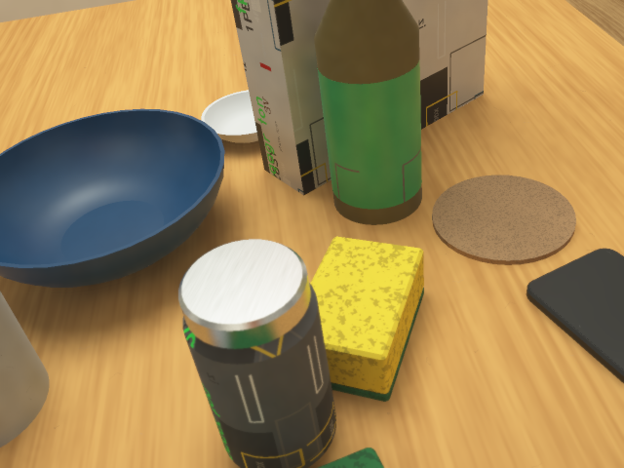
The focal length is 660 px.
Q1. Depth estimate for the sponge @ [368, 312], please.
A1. around 36.6 centimeters

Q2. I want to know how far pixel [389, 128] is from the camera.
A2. around 43.6 centimeters

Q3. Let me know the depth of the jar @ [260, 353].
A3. around 27.5 centimeters

